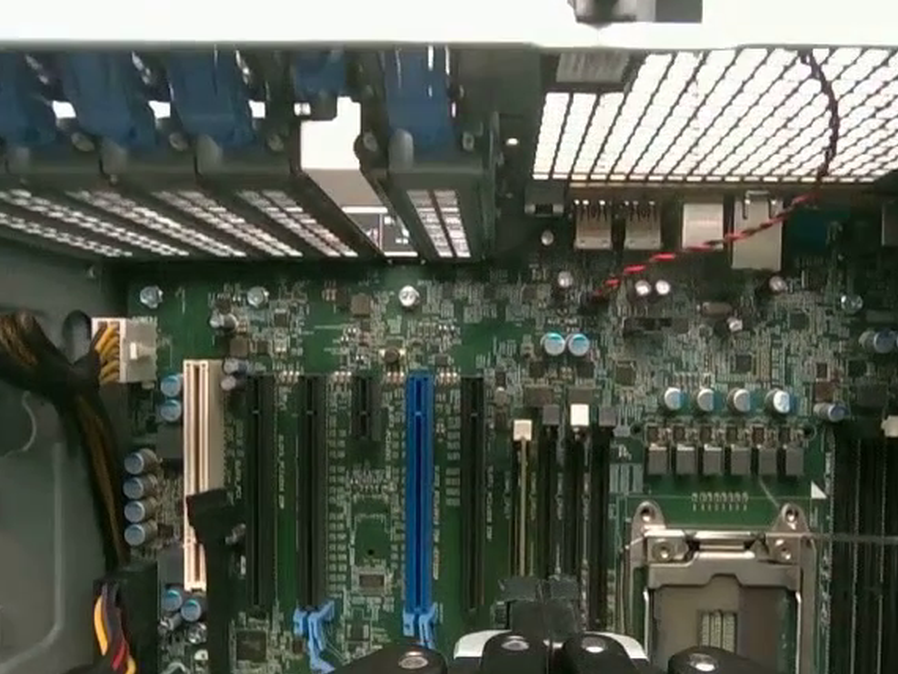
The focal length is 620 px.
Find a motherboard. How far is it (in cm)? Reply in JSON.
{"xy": [423, 433], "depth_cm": 23.6}
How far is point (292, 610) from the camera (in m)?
0.244
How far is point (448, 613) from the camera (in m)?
0.243
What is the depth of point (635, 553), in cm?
24.1
